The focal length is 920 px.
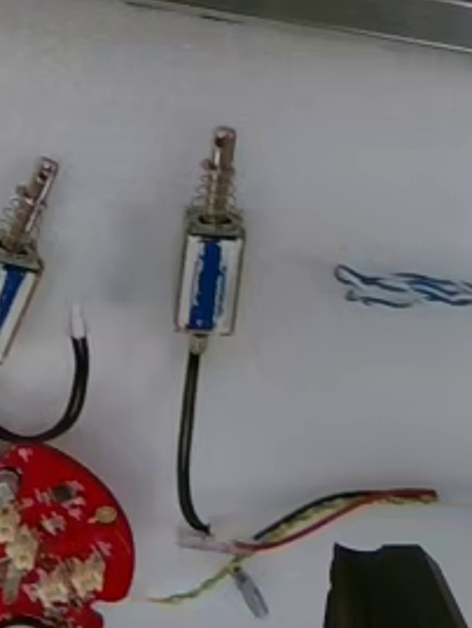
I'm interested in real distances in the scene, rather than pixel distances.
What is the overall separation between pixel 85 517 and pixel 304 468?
0.231 ft

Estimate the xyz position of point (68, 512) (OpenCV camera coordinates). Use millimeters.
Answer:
(-46, 54, 262)

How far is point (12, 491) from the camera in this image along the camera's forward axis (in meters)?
0.253

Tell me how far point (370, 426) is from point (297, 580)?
2.46 inches

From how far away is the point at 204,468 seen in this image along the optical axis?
0.285 metres

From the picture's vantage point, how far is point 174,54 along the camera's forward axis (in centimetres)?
21.3

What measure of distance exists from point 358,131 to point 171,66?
0.177 ft

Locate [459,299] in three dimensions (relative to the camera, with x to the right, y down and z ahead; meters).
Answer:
(0.064, -0.005, 0.277)

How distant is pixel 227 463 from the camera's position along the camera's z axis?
0.286 meters

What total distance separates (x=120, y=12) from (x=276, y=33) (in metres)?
0.039

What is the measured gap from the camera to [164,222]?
23.7 cm

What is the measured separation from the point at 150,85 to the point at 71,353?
0.255 ft

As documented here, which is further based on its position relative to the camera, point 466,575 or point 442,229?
point 466,575

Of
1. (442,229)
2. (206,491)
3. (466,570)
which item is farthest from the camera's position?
(466,570)

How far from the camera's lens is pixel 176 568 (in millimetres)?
303

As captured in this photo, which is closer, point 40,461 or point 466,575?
point 40,461

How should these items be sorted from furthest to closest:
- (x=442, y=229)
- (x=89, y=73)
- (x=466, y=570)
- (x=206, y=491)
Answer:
(x=466, y=570), (x=206, y=491), (x=442, y=229), (x=89, y=73)

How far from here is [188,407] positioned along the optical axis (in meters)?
0.270

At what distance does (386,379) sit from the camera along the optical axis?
28.6cm

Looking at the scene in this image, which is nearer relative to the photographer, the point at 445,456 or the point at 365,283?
the point at 365,283

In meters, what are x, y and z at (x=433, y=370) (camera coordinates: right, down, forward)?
(0.058, 0.015, 0.289)

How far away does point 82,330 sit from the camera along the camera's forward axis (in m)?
0.247

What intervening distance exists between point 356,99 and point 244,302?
0.063 meters
